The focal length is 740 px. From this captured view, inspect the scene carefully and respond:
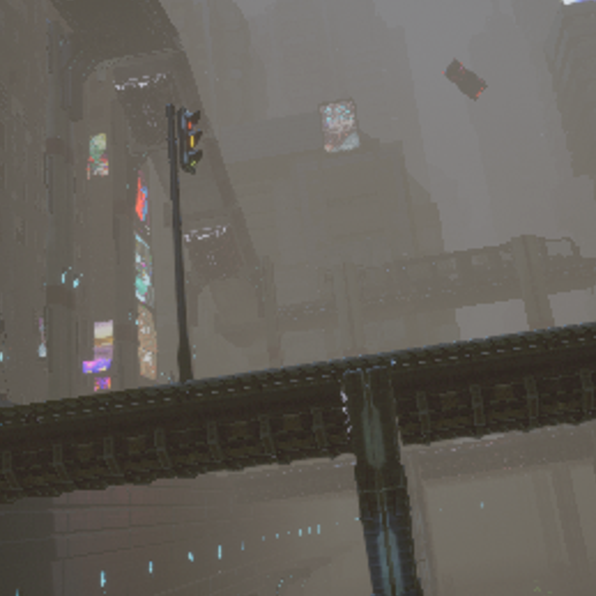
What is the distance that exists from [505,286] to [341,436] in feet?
169

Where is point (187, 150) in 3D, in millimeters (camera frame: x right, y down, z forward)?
(-3556, -4903, 24537)

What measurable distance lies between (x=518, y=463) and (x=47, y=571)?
110 ft

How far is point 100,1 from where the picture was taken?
4287 cm

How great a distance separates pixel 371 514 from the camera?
18005 millimetres

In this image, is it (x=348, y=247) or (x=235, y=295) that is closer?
(x=235, y=295)

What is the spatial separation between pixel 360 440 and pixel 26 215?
4124cm

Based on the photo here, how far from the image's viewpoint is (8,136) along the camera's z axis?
52041 mm

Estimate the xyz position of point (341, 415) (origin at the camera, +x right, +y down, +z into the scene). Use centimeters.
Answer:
(115, 289, 1836)

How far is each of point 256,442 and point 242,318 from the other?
50095 millimetres

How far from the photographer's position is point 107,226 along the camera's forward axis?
66.6 m

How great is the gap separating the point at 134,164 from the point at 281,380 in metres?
37.9

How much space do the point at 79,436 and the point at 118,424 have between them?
1164mm

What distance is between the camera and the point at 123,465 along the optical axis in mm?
19266

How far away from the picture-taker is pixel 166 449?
18911 mm

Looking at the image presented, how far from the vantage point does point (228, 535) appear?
168 ft

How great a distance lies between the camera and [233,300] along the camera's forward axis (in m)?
67.2

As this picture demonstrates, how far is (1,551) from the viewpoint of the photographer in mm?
24677

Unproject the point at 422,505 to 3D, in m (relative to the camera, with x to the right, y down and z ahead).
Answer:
(8.80, 14.30, 51.05)
